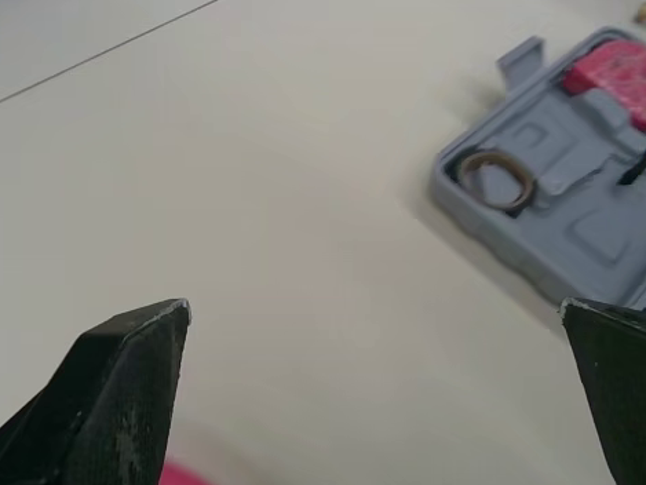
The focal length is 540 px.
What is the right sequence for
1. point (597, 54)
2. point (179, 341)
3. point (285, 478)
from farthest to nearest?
point (597, 54) > point (285, 478) > point (179, 341)

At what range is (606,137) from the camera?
0.304m

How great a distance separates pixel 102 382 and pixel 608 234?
0.875 feet

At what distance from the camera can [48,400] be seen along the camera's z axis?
2.48 inches

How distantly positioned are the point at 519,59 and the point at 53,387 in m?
0.298

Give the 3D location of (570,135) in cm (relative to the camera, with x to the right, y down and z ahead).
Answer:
(14.0, -6.0, 30.2)

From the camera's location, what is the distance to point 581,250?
0.264m

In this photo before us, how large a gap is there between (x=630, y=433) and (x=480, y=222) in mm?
185

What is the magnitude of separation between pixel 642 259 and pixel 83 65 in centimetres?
31.7

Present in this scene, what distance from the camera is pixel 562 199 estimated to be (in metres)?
0.278

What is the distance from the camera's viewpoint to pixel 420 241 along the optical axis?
0.264m

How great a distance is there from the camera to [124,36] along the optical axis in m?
0.324

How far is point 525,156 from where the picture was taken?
28.8 centimetres

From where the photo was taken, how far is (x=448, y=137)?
30.6 centimetres

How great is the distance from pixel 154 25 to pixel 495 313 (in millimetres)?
260

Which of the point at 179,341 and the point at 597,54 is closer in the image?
the point at 179,341

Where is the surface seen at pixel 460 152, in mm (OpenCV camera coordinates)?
(70, -45, 272)

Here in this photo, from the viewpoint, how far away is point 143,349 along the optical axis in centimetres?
7.7

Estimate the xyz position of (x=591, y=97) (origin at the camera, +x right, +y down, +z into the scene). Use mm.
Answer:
(154, -83, 308)

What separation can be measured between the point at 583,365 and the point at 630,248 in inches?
8.11

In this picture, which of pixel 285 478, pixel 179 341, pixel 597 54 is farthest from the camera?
pixel 597 54

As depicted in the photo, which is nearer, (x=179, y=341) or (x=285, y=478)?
(x=179, y=341)
